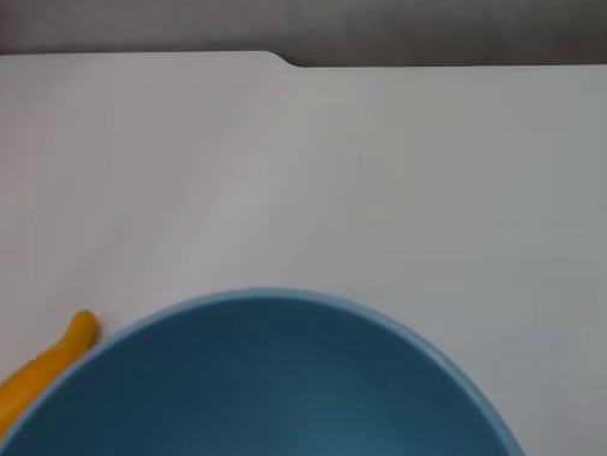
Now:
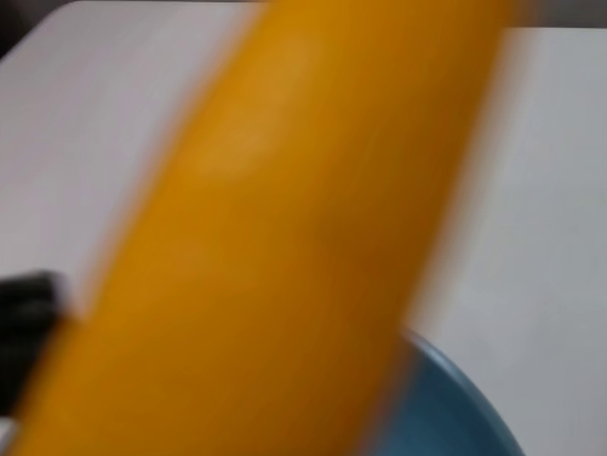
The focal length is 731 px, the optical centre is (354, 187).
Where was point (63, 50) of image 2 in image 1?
out of view
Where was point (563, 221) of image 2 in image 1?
[407, 222]
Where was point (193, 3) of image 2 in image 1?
[107, 51]
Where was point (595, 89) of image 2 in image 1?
[443, 115]
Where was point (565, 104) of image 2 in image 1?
[418, 129]
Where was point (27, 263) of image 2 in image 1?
out of view
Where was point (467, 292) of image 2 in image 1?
[324, 284]
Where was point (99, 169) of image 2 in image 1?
[10, 200]
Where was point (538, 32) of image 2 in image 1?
[402, 70]
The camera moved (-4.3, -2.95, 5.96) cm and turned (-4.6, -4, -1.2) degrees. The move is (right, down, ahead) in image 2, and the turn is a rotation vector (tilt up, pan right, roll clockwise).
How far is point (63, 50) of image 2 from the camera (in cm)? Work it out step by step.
Match in image 1: out of view, so can't triangulate
Depth by eye: about 70.6 cm
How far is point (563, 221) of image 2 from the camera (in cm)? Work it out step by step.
Match in image 1: (407, 222)
Lens distortion: small
Without the rotation = (407, 222) rotated by (4.6, 4, 1.2) degrees = (458, 165)
Parallax in x = 458 - 563 = -105 px
Pixels from centre = 458 - 354 = 104 px
Depth = (focal length * move right - pixels from centre * move ahead) / parallax = (731 * (-4.3) - 104 * 5.96) / (-105) = (-3143.3 - 619.84) / (-105) = -3763.14 / (-105) = 35.8 cm
